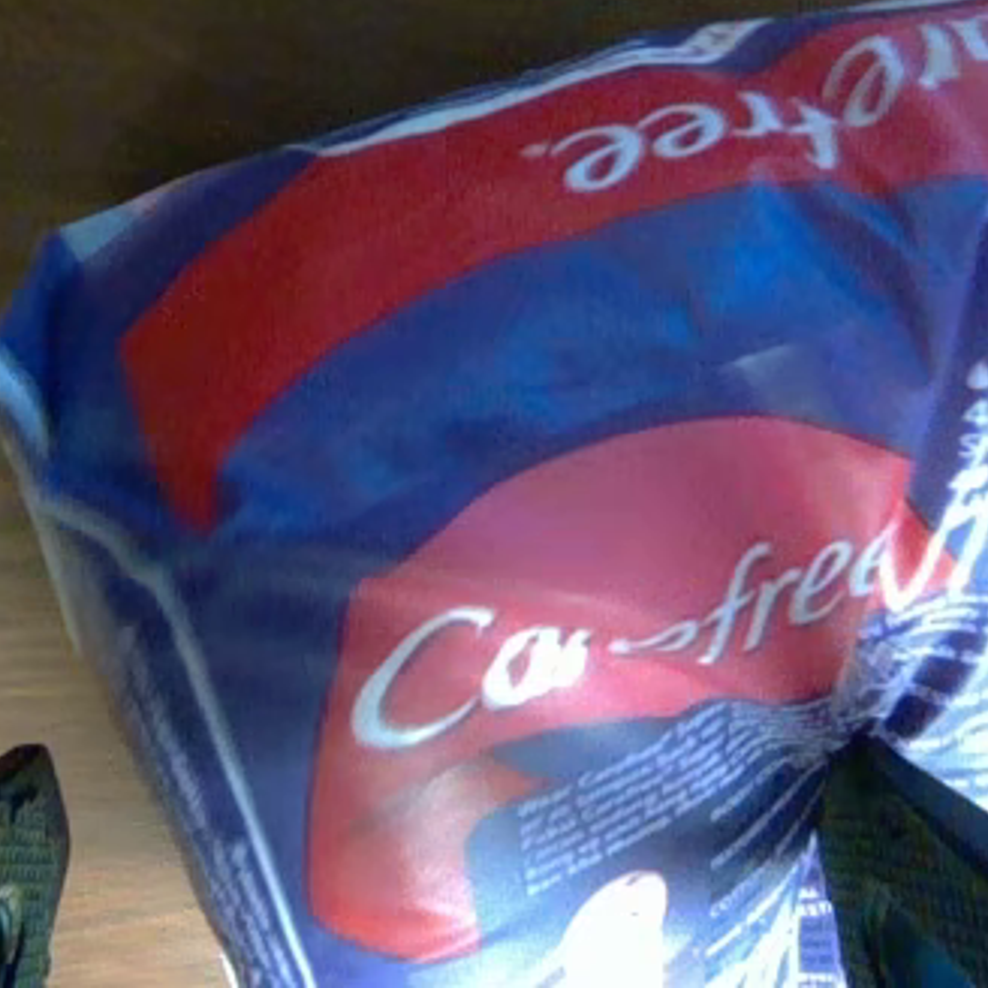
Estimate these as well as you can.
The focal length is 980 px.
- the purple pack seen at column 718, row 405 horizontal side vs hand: right
